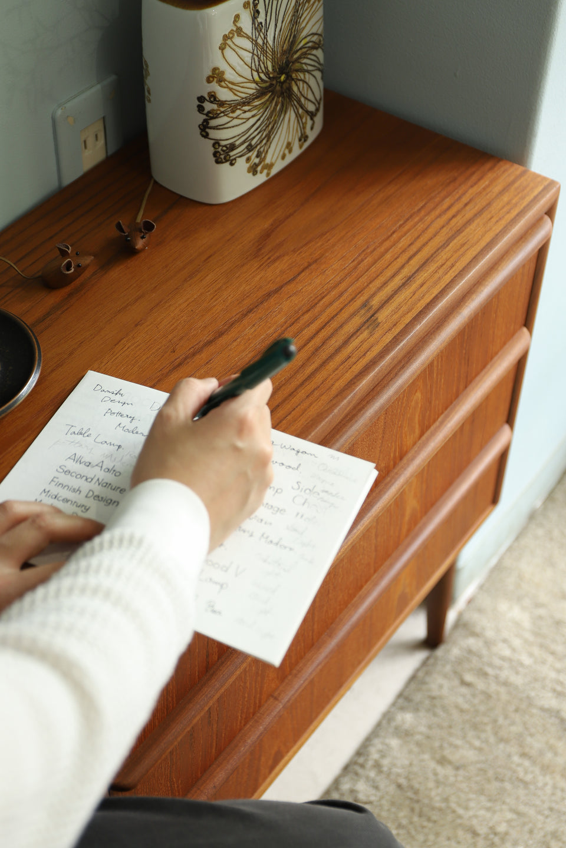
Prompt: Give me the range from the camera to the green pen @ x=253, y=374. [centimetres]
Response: 87.1

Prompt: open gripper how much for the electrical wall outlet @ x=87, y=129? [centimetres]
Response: 7.1

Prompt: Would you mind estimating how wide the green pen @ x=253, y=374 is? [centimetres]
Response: 1.5

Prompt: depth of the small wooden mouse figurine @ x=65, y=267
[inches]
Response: 42.0

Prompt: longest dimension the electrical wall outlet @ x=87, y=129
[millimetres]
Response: 115

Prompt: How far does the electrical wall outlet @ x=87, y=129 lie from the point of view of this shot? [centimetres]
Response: 118.0

